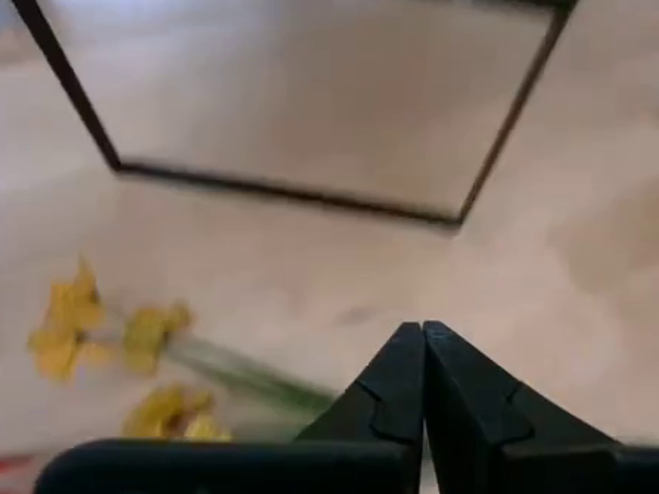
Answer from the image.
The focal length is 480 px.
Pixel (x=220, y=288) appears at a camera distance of 27 cm.
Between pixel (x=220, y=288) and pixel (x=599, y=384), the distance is 22 cm.
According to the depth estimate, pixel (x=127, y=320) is 25 cm from the camera.
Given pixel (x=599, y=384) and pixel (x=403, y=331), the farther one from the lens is pixel (x=599, y=384).
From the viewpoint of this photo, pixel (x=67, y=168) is 29 cm away.
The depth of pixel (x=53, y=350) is 24 cm.
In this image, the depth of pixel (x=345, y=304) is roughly 27 cm.
